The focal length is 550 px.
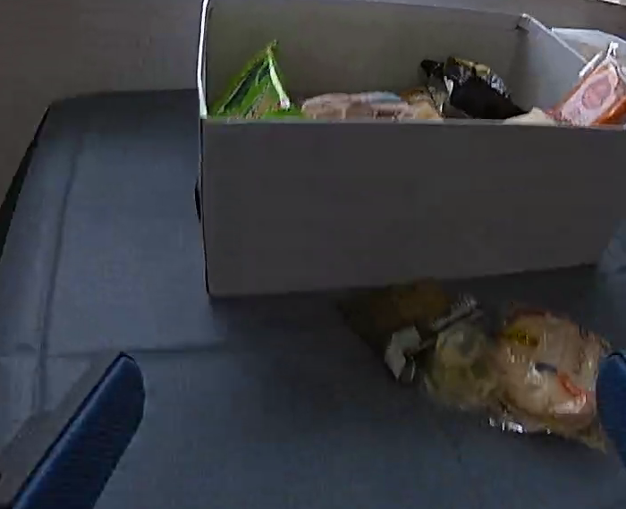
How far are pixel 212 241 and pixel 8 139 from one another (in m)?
0.349

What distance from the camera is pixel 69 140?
1.424ft

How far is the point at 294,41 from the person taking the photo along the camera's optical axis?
0.425 m

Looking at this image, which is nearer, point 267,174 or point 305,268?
point 267,174

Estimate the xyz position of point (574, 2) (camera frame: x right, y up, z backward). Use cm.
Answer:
(29.4, 28.3, -52.4)

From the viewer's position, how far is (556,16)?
532mm

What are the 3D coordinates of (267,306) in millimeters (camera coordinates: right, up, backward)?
(-27, -31, -327)

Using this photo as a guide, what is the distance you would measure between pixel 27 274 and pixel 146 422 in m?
0.136

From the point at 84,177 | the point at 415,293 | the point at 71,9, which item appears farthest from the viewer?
the point at 71,9

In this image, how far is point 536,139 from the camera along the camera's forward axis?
0.926 feet

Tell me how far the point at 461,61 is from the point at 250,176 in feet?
0.842

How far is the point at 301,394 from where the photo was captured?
0.284 metres

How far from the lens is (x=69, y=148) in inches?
16.74

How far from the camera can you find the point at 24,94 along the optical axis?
47.3cm

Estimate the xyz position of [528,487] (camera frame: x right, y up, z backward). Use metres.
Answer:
(0.105, -0.122, -0.247)

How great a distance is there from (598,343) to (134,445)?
0.265 metres

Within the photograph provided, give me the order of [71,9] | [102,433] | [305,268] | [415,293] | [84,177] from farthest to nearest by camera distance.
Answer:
[71,9], [84,177], [305,268], [415,293], [102,433]

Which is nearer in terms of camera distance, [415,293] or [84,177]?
[415,293]

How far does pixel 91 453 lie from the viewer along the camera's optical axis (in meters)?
0.090

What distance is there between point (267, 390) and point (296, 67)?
0.899 feet

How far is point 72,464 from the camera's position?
83 millimetres

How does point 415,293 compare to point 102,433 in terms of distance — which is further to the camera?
point 415,293

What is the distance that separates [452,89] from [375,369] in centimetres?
22.2
